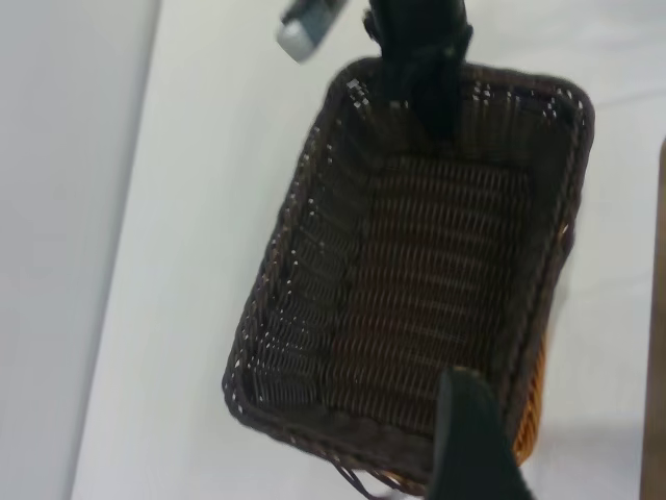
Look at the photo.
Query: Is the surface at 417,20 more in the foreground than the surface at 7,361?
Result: Yes.
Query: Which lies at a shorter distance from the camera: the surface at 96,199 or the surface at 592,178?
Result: The surface at 592,178.
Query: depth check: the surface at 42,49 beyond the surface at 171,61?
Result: No.
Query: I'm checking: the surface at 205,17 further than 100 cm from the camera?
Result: No.
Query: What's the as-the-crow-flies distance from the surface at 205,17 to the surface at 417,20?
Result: 41.4 cm.
